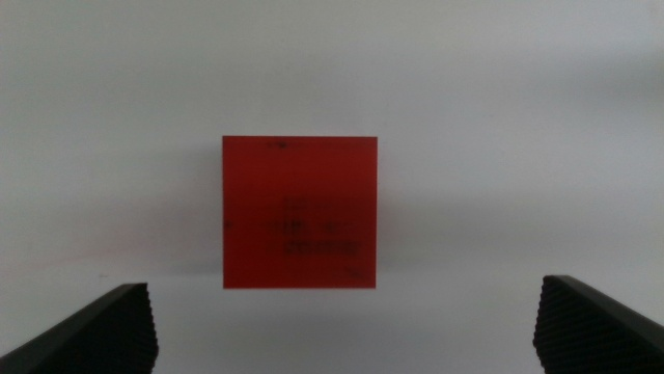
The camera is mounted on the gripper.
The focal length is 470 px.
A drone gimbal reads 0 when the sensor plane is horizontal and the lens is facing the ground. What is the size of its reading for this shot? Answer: about 6 degrees
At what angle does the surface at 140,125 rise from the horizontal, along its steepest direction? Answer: about 0 degrees
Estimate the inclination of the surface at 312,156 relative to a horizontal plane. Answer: about 14 degrees
